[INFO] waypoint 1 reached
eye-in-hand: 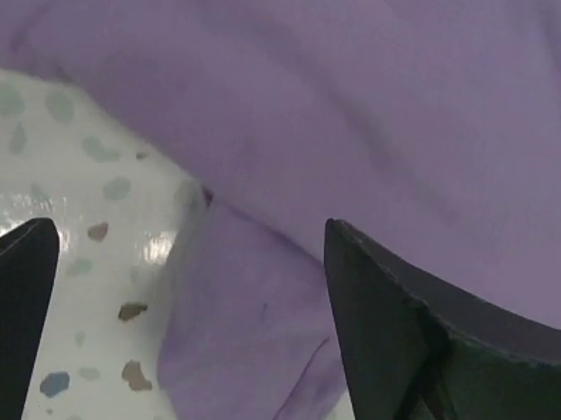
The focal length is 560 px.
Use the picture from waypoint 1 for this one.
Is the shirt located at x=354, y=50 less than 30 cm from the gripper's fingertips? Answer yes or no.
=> Yes.
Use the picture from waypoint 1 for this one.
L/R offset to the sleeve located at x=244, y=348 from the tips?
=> Approximately 2.1 cm to the right.
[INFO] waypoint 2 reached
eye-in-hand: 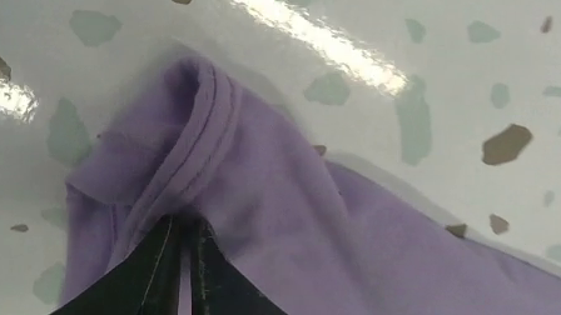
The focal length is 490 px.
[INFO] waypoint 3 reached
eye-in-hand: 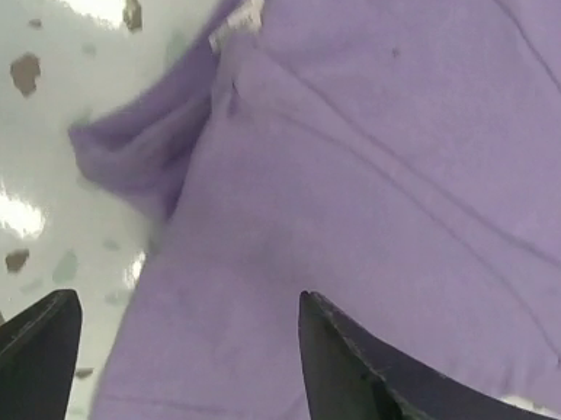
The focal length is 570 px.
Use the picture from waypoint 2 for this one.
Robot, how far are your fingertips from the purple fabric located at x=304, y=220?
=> Distance is 4.6 cm.
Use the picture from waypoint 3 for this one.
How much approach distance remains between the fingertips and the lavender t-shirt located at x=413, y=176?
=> 10.7 cm from the fingertips.
